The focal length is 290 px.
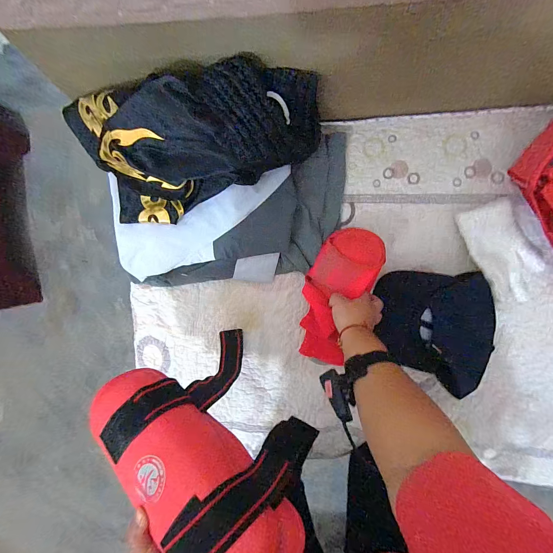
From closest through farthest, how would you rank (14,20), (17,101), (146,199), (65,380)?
1. (14,20)
2. (146,199)
3. (17,101)
4. (65,380)

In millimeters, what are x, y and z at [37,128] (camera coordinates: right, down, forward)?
(-931, -578, 1137)

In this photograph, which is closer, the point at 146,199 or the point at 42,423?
the point at 146,199

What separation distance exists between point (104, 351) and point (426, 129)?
51.56 inches

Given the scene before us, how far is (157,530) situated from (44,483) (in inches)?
62.87

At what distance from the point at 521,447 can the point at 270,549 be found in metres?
0.57

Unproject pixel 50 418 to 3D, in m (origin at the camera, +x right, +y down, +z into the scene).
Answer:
(-1.027, 0.644, 1.325)

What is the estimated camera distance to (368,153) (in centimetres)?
57.2

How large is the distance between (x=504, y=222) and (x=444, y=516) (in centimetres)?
49.4

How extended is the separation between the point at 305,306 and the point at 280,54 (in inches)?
16.76

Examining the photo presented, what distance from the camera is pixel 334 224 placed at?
0.58 m

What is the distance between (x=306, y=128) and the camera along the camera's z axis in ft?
1.64

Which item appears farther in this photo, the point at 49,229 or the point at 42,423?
the point at 42,423

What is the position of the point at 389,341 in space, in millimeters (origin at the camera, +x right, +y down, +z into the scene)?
(216, 123, 556)

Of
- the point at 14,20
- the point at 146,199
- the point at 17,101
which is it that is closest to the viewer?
the point at 14,20

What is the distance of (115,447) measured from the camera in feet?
1.22

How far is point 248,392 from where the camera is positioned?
0.63m

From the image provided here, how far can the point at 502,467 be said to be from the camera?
596 mm

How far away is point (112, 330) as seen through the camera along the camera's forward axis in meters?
1.18

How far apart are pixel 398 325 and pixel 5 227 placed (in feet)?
4.72

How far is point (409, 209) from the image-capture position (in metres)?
0.57

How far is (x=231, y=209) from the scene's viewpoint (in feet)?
1.75
